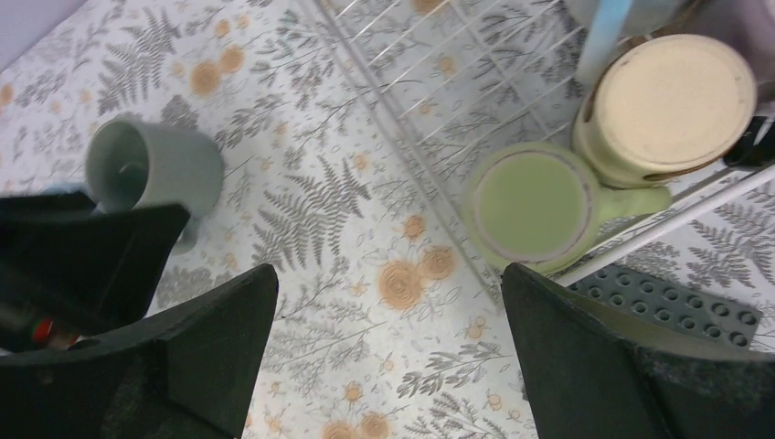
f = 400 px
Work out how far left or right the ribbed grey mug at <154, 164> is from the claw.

left 21.2 cm

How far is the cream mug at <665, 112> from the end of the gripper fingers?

around 15.3 cm

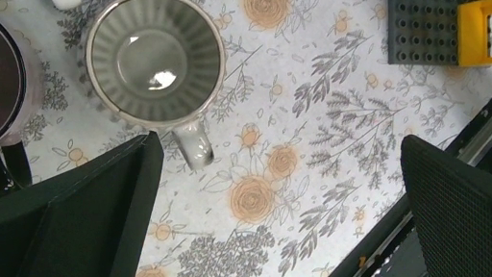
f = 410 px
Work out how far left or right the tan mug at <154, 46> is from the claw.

left 10.2 cm

